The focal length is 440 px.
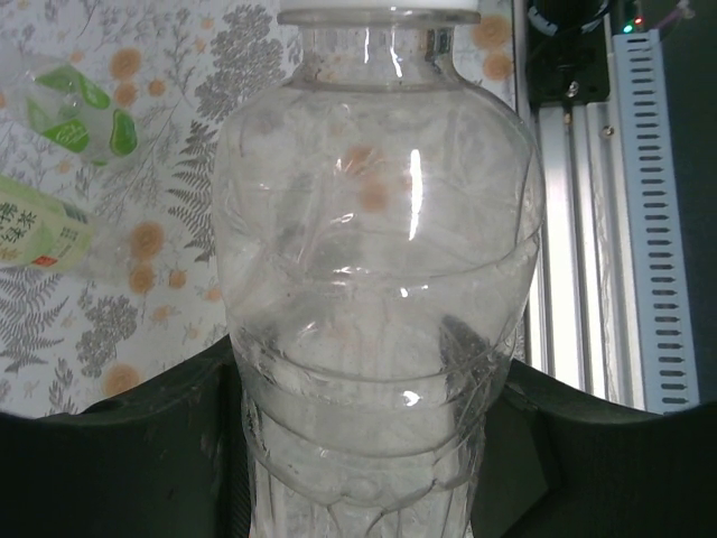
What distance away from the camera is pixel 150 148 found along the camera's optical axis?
18.62 inches

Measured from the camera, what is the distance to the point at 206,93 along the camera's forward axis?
475 millimetres

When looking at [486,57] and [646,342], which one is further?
[486,57]

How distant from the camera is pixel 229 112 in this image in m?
0.466

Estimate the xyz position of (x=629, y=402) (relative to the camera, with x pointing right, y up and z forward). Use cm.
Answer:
(22.7, -11.0, 35.9)

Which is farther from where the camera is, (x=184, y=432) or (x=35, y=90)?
(x=35, y=90)

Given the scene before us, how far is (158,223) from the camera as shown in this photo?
0.454 m

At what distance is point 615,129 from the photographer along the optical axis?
15.80 inches

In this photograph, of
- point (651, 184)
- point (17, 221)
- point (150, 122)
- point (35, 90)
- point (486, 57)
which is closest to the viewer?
point (17, 221)

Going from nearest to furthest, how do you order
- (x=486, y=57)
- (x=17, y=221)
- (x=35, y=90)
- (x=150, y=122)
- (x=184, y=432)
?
(x=184, y=432), (x=17, y=221), (x=35, y=90), (x=486, y=57), (x=150, y=122)

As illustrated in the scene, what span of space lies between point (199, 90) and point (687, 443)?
0.525 m

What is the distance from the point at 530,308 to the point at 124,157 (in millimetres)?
422

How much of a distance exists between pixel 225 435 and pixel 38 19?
2.174 feet

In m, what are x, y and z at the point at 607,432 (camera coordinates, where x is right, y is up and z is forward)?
(0.031, -0.020, 0.054)

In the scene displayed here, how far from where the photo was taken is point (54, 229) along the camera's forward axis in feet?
1.117

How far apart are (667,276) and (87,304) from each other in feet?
1.801

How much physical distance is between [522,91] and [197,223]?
0.347m

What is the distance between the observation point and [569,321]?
37.7cm

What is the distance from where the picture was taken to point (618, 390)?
36.1 centimetres

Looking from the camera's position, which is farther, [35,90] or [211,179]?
[211,179]

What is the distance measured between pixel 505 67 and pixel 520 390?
0.426m

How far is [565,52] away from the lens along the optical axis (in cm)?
41.1

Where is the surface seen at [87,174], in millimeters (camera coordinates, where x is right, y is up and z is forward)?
(-293, 105, 479)
